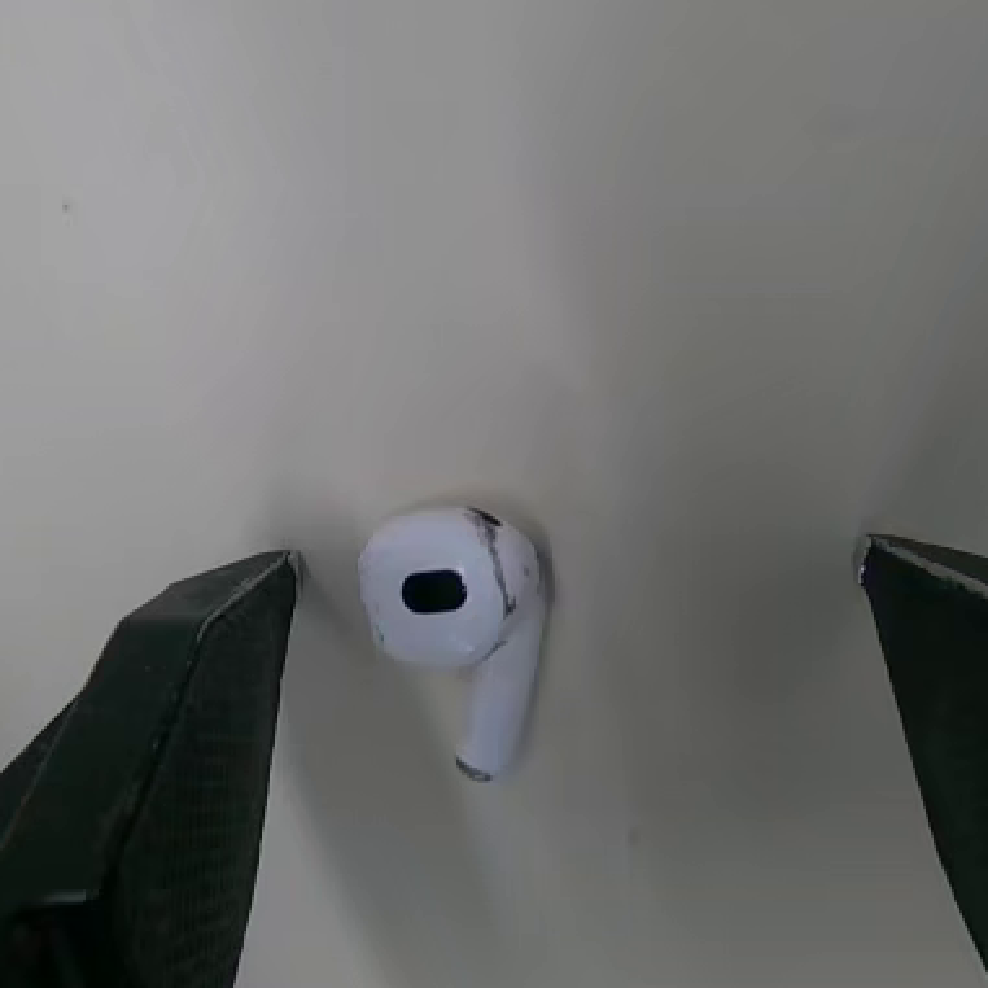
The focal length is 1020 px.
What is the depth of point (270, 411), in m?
0.103
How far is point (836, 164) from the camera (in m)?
0.091
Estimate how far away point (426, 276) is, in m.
0.097
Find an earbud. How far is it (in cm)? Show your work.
Pixel: (455, 597)
Edges: (379, 644), (540, 644)
Apparent span = 540 − 379 = 161 px
Real span ≈ 1.7 cm
Depth = focal length × real span / apparent span = 1020 × 1.7 / 161 = 10.8 cm
